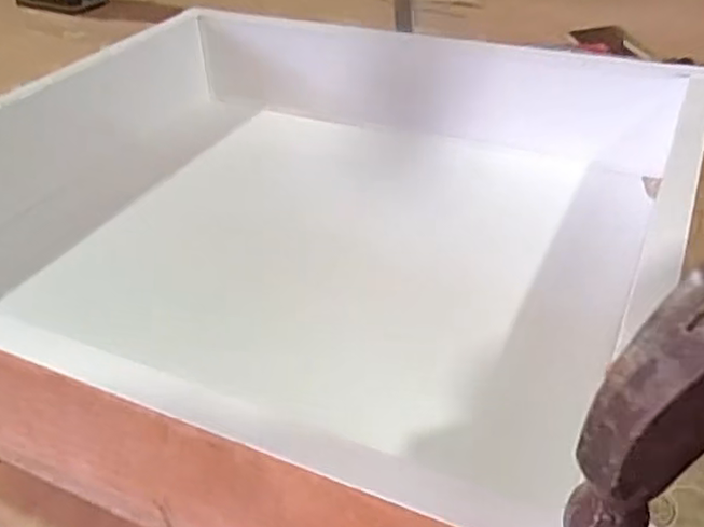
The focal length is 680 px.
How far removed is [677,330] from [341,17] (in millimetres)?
1206

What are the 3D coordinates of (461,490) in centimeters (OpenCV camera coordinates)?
(4.2, 8.7, 25.5)

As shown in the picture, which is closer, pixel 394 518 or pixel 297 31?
pixel 394 518

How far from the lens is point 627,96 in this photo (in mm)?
604

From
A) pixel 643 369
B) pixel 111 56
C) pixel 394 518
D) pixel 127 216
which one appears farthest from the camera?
pixel 111 56

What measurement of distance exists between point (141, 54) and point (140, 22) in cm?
54.6

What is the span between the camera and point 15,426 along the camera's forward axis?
0.368 meters

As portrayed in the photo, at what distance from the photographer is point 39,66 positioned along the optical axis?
103.9 cm

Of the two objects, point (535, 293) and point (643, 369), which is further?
point (535, 293)

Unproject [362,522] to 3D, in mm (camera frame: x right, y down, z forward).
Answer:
(4, 104, 266)

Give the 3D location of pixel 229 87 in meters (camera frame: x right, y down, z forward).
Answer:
(-0.137, -0.193, 0.766)

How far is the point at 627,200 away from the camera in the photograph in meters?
0.608

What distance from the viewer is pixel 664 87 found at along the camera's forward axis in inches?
23.12

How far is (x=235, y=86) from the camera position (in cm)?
76.4

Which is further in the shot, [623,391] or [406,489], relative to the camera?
[406,489]

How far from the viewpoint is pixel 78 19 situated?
1.125 m

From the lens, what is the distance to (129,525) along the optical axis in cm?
37.2

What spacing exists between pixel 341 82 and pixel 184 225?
9.46 inches

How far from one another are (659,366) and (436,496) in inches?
4.41

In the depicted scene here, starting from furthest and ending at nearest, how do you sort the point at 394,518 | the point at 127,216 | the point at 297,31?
the point at 297,31, the point at 127,216, the point at 394,518

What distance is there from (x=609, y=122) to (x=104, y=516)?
51.7 centimetres

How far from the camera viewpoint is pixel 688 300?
0.568 ft

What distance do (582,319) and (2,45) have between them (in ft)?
3.232
